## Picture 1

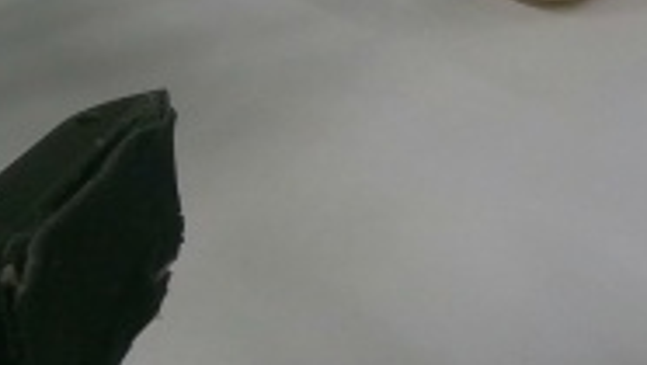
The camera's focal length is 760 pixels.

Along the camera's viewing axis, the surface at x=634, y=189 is 0.219 m out.
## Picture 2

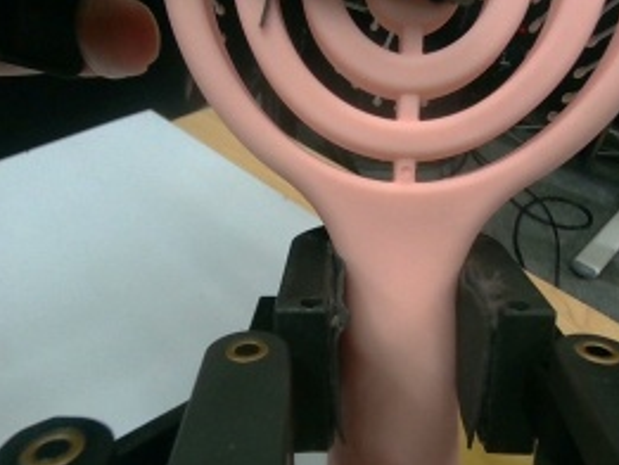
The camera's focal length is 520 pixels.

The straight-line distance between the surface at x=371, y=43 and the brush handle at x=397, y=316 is 0.039 m.
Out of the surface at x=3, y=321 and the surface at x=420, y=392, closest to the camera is the surface at x=420, y=392.
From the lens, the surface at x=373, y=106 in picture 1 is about 0.255 m away.
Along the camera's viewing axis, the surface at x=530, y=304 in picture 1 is 0.200 m out.
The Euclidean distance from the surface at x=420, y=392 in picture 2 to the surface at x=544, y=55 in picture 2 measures 0.051 m.
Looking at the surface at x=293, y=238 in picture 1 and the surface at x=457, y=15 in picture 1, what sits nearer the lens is the surface at x=293, y=238 in picture 1.
